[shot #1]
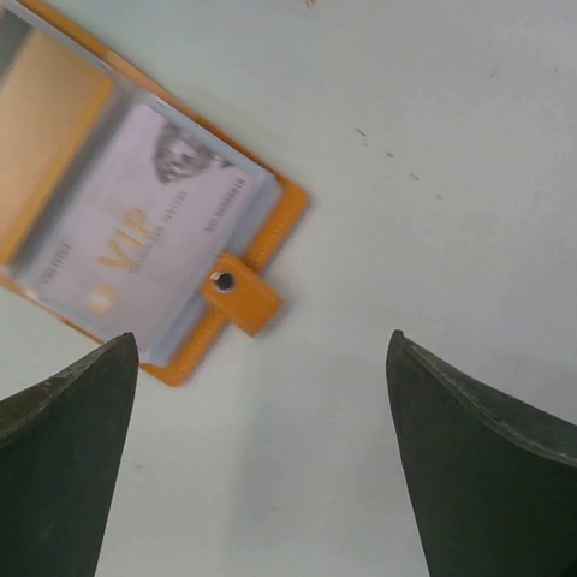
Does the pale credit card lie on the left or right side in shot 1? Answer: left
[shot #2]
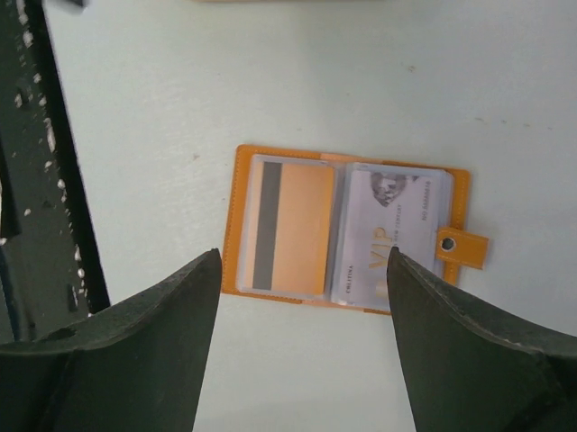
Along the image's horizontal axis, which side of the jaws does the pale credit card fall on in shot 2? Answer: right
